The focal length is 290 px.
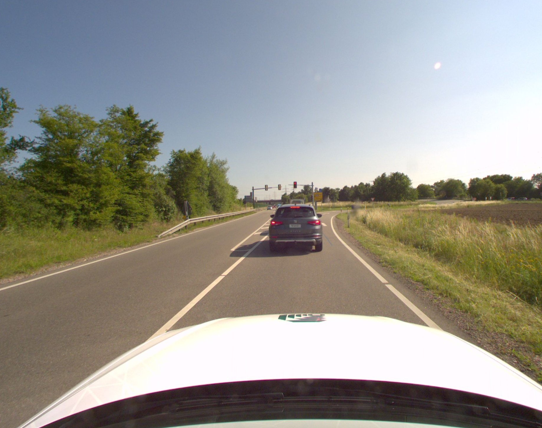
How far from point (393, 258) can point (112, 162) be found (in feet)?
48.5

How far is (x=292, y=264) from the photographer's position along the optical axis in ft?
24.5

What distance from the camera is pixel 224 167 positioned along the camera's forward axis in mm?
44380

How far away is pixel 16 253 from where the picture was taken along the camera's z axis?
9.14m

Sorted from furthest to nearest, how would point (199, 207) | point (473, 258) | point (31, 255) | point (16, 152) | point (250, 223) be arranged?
point (199, 207) > point (250, 223) > point (16, 152) > point (31, 255) > point (473, 258)

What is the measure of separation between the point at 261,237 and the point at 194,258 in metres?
5.54

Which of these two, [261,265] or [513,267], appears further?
[261,265]

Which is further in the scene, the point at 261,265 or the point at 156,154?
the point at 156,154

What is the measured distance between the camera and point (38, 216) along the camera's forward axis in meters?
12.3

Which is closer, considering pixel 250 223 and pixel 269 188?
pixel 250 223

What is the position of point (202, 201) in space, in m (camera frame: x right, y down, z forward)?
(-7.75, -1.46, 34.07)

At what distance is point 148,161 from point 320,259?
1492cm

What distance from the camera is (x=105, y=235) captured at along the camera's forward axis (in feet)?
48.6

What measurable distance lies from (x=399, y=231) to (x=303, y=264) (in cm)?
741

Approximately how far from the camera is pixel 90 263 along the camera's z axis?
8.66 m

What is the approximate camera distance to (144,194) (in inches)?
760

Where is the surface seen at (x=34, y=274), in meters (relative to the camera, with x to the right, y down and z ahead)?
(-5.72, 1.44, 7.61)

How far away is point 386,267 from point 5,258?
35.0 feet

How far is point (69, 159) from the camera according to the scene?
46.9 ft

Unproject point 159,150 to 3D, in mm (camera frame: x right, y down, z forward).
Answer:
(-7691, -4426, 20638)

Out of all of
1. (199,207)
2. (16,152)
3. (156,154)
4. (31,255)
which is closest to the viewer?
(31,255)

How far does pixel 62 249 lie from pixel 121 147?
875 centimetres

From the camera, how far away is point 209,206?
131 feet
